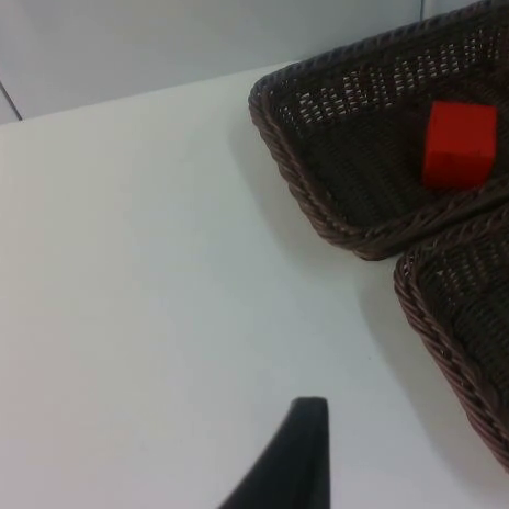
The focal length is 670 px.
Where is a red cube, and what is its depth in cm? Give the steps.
Position in the image: (460, 140)
Opposite edges: (426, 143), (495, 150)
Span in pixels = √((495 - 426)² + (150 - 143)²) = 69 px
Real span ≈ 5.2 cm
Distance from the camera = focal length × real span / span in pixels = 670 × 5.2 / 69 = 50.5 cm
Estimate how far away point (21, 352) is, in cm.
49.8
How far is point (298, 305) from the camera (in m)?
0.51
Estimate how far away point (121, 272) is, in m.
0.54
